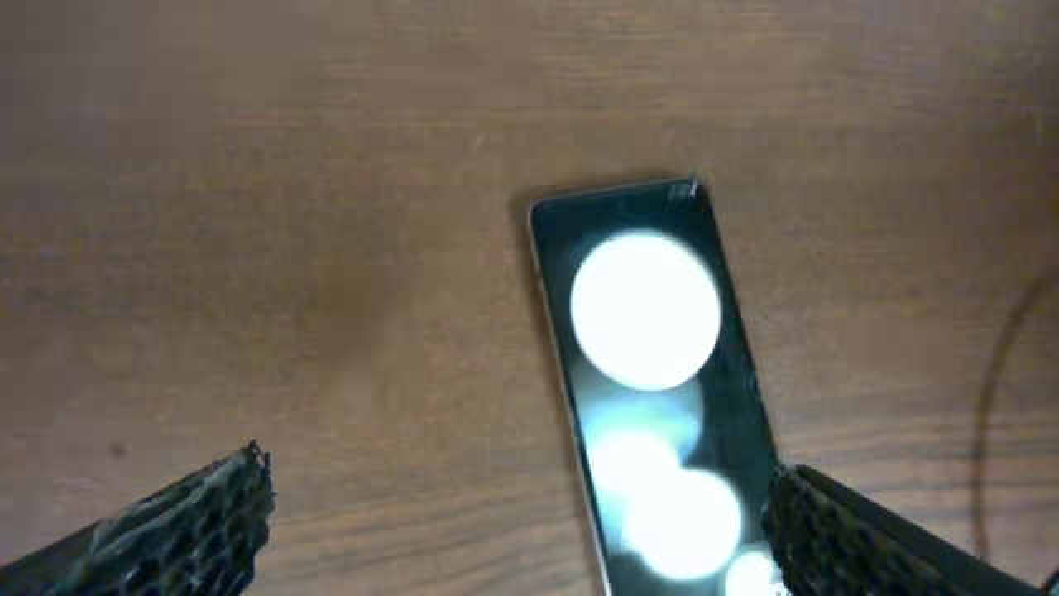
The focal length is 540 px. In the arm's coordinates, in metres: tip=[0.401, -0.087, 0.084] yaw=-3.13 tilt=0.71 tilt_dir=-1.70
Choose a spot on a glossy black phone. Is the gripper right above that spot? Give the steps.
Glossy black phone: pixel (654, 381)
Going straight down, the gripper lands at: (495, 462)
Gap right in the image ≈ 0.055 m
Gap up in the image ≈ 0.028 m
Image right, in the arm's axes = (cos(yaw), sin(yaw)) = (cos(-3.13), sin(-3.13)) = (-1.000, -0.012)
Image up, in the arm's axes = (-sin(yaw), cos(yaw)) = (0.012, -1.000)
Move = gap right · image right + gap up · image up = 0.055 · (-1.000, -0.012) + 0.028 · (0.012, -1.000) = (-0.055, -0.029) m
New position = tip + move = (0.401, -0.087) + (-0.055, -0.029) = (0.346, -0.116) m
Length of the move = √((-0.055)² + (-0.029)²) = 0.062 m
Lined up (within 0.02 m)? 0.062 ≥ 0.02, so no
